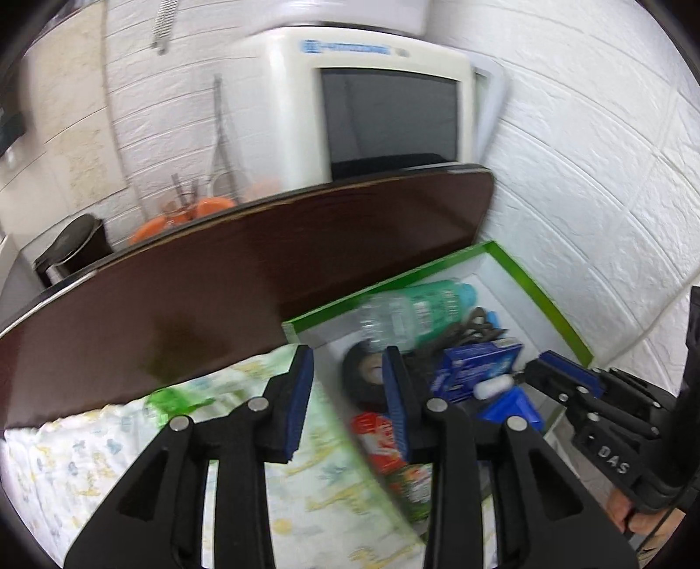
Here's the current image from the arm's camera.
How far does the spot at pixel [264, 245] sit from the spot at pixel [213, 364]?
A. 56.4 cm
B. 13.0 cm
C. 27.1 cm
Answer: B
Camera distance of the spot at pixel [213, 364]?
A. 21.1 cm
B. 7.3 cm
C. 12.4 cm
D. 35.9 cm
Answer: A
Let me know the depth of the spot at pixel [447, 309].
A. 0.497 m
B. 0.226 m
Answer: B
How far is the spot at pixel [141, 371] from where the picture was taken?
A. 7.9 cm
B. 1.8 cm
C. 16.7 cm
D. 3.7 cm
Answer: C
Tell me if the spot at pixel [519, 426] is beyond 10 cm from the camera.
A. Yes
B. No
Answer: B
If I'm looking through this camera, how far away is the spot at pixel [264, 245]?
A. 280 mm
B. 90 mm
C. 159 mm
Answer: C
